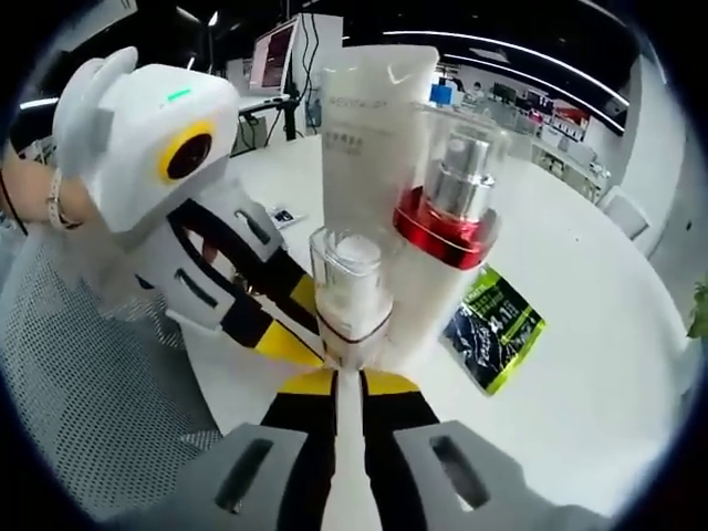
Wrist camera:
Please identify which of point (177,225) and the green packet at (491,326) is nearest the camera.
point (177,225)
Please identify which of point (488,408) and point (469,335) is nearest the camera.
point (488,408)
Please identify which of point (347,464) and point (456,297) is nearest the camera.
point (456,297)
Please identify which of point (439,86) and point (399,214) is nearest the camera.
point (399,214)
